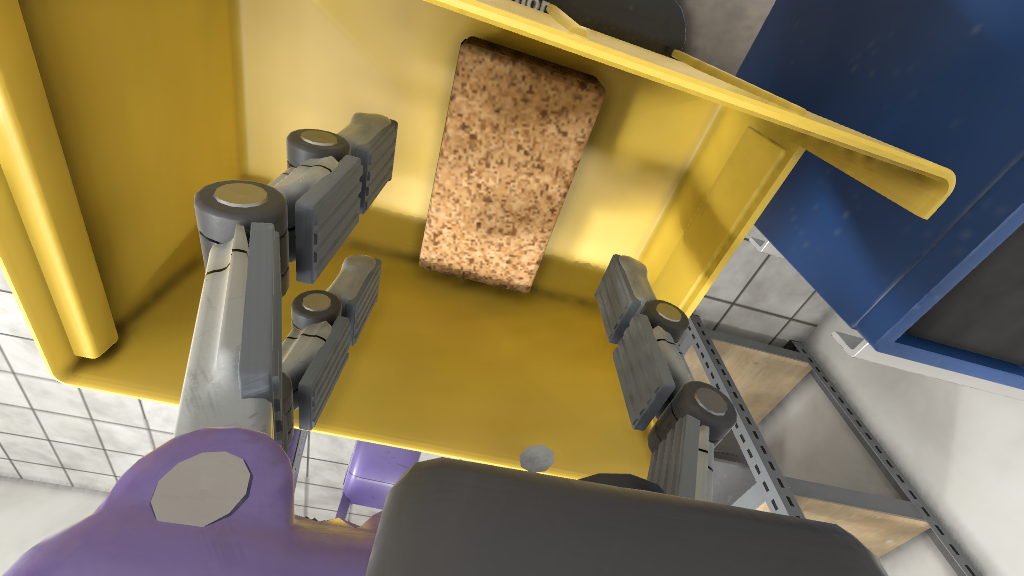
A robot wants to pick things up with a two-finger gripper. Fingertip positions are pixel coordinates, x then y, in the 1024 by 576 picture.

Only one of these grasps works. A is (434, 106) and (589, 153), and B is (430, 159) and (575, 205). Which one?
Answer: A

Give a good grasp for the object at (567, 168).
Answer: [[425, 99], [592, 169]]

